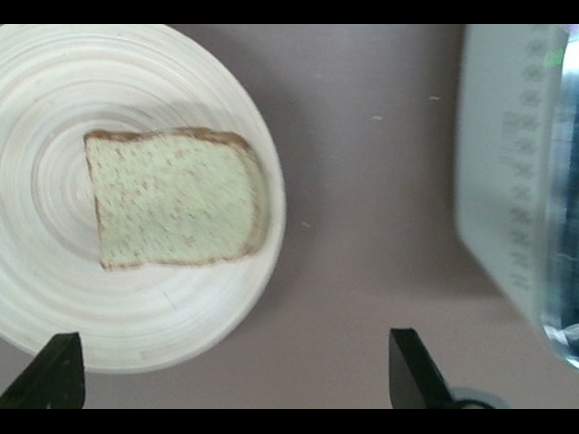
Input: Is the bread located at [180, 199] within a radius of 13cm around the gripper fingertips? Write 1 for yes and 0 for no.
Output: 0
